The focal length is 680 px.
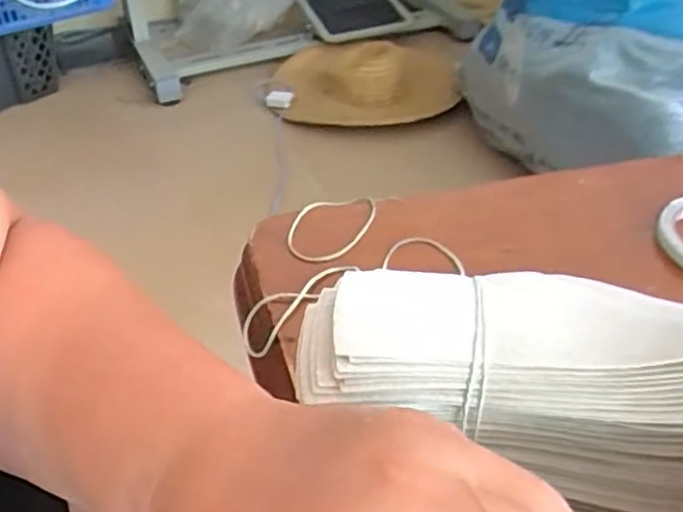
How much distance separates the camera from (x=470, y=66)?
131.1 cm

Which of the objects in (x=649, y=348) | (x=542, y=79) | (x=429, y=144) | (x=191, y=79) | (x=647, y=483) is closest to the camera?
(x=649, y=348)

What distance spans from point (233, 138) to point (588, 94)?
2.374ft

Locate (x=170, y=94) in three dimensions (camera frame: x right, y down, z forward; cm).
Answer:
(-36.6, -34.5, 141.4)

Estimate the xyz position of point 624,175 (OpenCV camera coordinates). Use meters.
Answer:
(0.205, -0.060, 0.528)

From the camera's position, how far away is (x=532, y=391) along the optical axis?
24.6cm

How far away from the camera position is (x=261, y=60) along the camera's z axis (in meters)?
1.59

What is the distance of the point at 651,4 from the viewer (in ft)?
3.38

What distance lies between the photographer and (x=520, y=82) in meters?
1.16

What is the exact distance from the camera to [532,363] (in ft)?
0.81

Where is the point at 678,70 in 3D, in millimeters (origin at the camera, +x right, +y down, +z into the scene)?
(475, -265, 1032)

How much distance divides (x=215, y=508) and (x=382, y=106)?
130.4 cm

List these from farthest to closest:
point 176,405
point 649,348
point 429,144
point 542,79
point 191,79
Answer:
point 191,79
point 429,144
point 542,79
point 649,348
point 176,405

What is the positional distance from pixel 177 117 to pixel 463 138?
63.3 centimetres

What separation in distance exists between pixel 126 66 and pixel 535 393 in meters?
1.48

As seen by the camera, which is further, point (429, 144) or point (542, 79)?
point (429, 144)

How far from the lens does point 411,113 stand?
140.2cm

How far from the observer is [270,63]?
1580 mm

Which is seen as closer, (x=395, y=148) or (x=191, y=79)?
(x=395, y=148)

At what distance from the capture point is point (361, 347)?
0.25 meters

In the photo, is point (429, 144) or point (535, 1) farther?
point (429, 144)

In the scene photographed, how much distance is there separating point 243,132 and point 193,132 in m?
0.13

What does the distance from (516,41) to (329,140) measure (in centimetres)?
40.6
